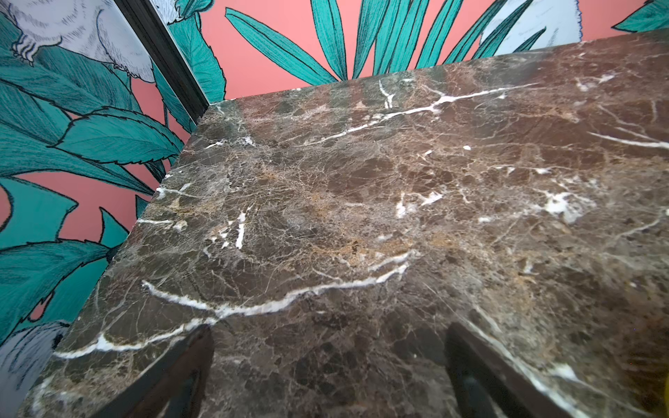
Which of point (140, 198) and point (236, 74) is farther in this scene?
point (236, 74)

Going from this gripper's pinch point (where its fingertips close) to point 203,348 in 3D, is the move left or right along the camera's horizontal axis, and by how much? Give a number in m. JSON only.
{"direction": "left", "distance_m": 0.045}

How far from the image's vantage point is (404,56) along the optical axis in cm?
34.9

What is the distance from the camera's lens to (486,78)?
301 millimetres

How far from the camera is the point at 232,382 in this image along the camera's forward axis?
14.7cm

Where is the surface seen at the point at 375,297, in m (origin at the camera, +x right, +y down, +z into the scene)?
(0.032, 0.062, 0.163)

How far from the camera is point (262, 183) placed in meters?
0.256

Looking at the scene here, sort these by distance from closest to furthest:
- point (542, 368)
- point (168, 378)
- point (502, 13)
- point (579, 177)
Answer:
1. point (168, 378)
2. point (542, 368)
3. point (579, 177)
4. point (502, 13)

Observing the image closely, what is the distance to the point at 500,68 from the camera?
12.21 inches

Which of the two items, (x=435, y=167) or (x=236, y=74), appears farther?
(x=236, y=74)

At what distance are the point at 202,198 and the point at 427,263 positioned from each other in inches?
9.20

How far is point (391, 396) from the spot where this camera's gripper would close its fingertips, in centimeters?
7.1

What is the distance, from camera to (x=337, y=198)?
0.223 meters

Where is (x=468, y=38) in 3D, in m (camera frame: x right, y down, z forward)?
(0.196, -0.214, 0.328)

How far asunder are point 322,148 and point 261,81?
0.203 metres

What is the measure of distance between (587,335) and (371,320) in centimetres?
11.9

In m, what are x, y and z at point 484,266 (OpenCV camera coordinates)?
(0.107, 0.042, 0.162)

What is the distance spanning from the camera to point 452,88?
0.300 metres

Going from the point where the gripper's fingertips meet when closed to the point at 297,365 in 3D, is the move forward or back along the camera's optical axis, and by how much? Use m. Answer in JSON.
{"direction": "forward", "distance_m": 0.053}

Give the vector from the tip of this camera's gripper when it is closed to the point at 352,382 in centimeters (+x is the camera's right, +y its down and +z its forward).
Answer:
(1.4, 4.7, 4.2)

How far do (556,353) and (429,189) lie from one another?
12.5 centimetres

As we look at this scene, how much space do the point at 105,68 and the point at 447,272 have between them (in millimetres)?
423

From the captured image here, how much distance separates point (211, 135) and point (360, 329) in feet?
1.038

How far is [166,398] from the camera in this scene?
0.216ft

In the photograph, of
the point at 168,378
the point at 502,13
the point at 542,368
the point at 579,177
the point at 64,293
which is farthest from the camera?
the point at 502,13

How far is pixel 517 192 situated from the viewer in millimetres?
192

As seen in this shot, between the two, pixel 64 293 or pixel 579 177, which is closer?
pixel 579 177
